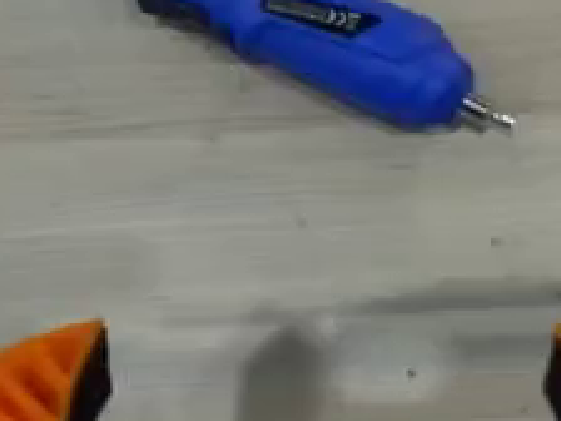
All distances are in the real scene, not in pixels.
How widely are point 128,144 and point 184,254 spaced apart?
5.9 cm

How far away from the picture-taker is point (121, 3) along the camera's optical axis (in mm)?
447

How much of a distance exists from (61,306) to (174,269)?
5.6 centimetres

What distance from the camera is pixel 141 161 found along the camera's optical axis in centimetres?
43.7

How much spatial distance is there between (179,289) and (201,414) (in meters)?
0.059

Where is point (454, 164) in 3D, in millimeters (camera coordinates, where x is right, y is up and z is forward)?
(81, 21, 427)

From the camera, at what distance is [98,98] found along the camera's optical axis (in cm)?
44.2

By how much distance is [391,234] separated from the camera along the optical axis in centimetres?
42.5

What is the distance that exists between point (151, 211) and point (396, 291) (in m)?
0.121

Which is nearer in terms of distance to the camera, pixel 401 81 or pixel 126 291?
pixel 401 81

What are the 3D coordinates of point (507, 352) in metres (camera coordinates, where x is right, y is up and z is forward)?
(0.104, -0.065, 0.415)

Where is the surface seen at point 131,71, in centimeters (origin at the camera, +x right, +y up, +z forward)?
(-7.0, 6.5, 44.3)

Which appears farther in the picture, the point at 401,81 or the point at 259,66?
the point at 259,66

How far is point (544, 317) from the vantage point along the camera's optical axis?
1.364 feet

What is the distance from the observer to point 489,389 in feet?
1.355

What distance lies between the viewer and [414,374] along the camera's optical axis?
41.6 cm

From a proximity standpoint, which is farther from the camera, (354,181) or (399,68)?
(354,181)

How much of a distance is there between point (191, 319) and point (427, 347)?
11.0 cm

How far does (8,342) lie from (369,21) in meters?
0.220

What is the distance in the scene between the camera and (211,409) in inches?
16.50

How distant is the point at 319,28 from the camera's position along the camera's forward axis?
0.396 metres
